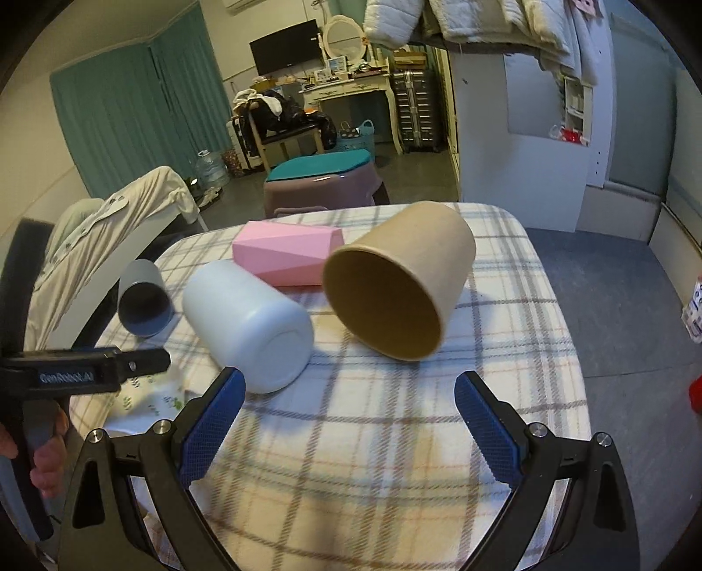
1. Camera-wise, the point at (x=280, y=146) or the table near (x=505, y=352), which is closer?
The table near (x=505, y=352).
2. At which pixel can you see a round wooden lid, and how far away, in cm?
I don't see a round wooden lid.
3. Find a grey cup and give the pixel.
(x=143, y=303)
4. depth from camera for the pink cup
~23 centimeters.
